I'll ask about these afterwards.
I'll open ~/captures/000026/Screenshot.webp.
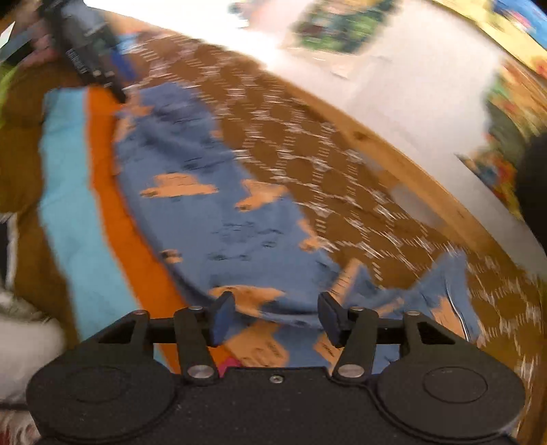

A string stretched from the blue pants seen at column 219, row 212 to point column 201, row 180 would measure 0.064 m.
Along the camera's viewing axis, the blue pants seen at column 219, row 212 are 0.299 m out.
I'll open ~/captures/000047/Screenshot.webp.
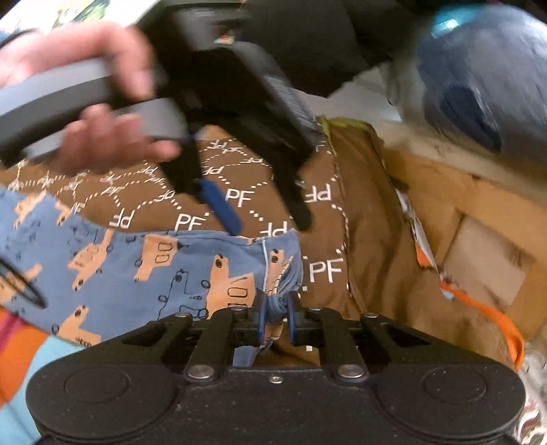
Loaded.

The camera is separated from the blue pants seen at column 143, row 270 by 0.242 m.
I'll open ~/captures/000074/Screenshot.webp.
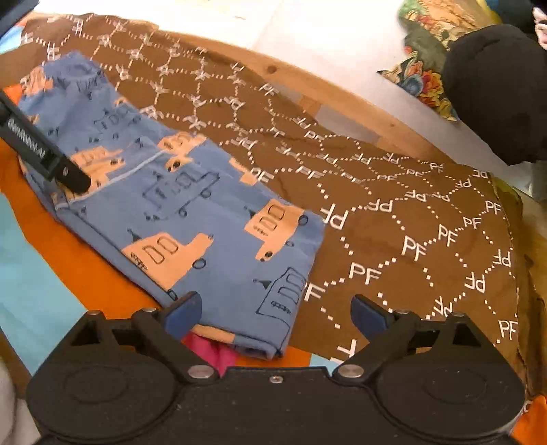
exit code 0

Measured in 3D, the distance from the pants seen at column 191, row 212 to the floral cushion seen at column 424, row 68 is 0.633 m.
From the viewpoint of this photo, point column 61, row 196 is 0.157 m away.
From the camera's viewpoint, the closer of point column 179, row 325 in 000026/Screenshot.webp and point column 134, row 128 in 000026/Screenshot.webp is point column 179, row 325 in 000026/Screenshot.webp.
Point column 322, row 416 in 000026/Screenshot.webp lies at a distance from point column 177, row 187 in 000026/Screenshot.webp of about 0.298 m.
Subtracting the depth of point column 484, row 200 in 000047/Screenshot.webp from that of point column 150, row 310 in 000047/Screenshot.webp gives -0.049 m.
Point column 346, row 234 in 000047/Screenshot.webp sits 0.265 m from the camera.
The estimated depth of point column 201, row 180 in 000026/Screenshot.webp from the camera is 0.328 m.
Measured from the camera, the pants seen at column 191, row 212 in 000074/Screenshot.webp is 0.220 m away.
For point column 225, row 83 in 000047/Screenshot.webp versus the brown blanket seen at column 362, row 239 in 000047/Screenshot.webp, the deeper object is the brown blanket seen at column 362, row 239 in 000047/Screenshot.webp.
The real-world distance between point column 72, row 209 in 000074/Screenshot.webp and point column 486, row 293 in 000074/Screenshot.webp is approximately 0.434 m.
